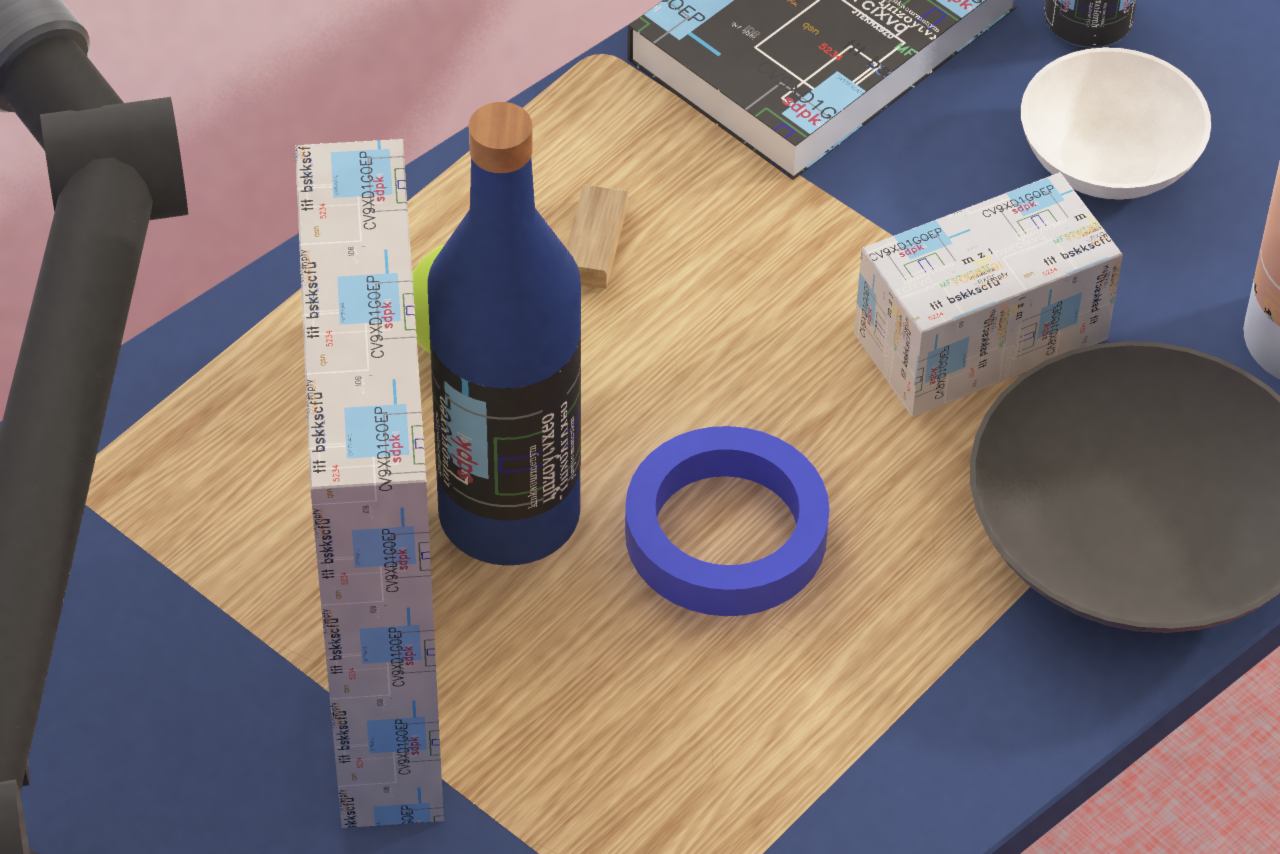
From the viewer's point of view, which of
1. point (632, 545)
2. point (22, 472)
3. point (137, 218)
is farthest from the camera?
point (632, 545)

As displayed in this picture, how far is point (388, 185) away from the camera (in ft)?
5.803

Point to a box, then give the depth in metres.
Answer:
(369, 480), 1.662 metres

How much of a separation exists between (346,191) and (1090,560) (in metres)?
0.471

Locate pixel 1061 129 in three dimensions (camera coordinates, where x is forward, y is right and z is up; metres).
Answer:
(2.171, 0.243, 0.172)

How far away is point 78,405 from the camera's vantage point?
171.5 centimetres

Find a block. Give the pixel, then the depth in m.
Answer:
(597,232), 2.107 m

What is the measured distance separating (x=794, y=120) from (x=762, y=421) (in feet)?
0.649

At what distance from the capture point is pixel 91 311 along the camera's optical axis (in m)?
1.754

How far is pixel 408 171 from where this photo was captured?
2154 millimetres

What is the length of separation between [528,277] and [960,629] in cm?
31.6

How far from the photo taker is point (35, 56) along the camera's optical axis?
1857 millimetres

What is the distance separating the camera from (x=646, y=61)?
219.9 centimetres

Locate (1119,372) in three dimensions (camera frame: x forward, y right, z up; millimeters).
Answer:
(2031, 259, 29)

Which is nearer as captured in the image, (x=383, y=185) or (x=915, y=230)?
(x=383, y=185)

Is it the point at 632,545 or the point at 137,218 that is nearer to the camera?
the point at 137,218

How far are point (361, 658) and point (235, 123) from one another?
33.07 inches

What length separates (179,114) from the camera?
2483mm

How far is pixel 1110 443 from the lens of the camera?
2.031 metres
